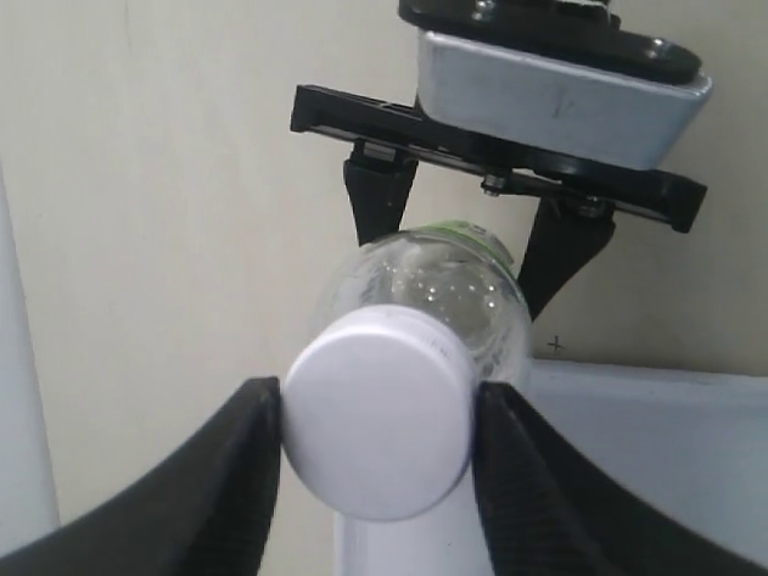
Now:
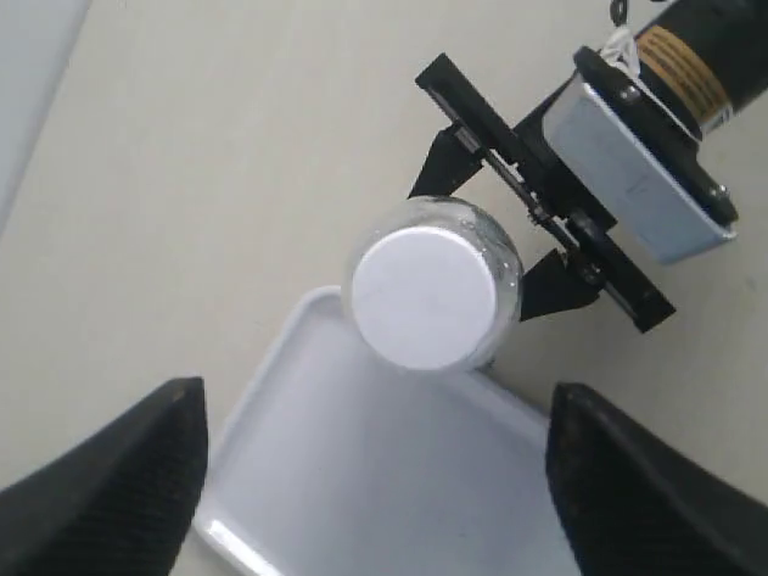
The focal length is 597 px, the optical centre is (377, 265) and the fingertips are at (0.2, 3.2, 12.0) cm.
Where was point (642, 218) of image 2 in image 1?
[593, 135]
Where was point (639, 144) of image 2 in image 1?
[530, 57]
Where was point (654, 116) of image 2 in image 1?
[532, 12]
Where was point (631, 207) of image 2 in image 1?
[573, 131]
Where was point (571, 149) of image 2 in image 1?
[465, 110]
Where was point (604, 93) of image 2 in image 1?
[453, 29]
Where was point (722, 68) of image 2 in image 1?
out of view
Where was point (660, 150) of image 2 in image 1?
[558, 49]
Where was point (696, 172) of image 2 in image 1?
[616, 43]
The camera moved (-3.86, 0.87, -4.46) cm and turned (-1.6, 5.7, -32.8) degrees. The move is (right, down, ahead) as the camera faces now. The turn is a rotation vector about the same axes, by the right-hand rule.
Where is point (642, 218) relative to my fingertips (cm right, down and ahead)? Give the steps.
Same point in image 1: (593, 135)
Lens distortion: small
Corrected for the turn = (593, 135) rotated by (1.6, -5.7, 32.8) degrees = (570, 241)
Shift in x = 570 - 642 = -72 px
Pixels from centre = 570 - 377 = 193 px
Depth = (focal length * move right - pixels from centre * move ahead) / shift = (597 * (-3.86) - 193 * (-4.46)) / (-72) = (-2304.42 - (-860.78)) / (-72) = -1443.64 / (-72) = 20.1 cm
Right of the camera = (x - centre x) * depth / focal length = (642 - 377) * 20.1 / 597 = 8.9 cm
Down from the camera = (y - centre y) * depth / focal length = (218 - 265) * 20.1 / 597 = -1.6 cm
From the fingertips = (right, down, depth) - fingertips = (8.9, -1.6, 20.1) - (0.2, 3.2, 12.0) = (8.7, -4.8, 8.1) cm
Between the fingers? no
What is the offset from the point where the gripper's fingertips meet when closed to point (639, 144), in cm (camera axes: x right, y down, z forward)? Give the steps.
Same point in image 1: (530, 57)
Lens distortion: small
Corrected for the turn = (530, 57) rotated by (1.6, -5.7, 32.8) degrees = (562, 143)
Shift in x = 562 - 639 = -77 px
Pixels from centre = 562 - 377 = 185 px
Depth = (focal length * move right - pixels from centre * move ahead) / shift = (597 * (-3.86) - 185 * (-4.46)) / (-77) = (-2304.42 - (-825.1)) / (-77) = -1479.32 / (-77) = 19.2 cm
Right of the camera ≈ 8.3 cm
Down from the camera ≈ -3.8 cm
From the fingertips = (right, down, depth) - fingertips = (8.3, -3.8, 19.2) - (0.2, 3.2, 12.0) = (8.1, -7.0, 7.2) cm
Between the fingers? no
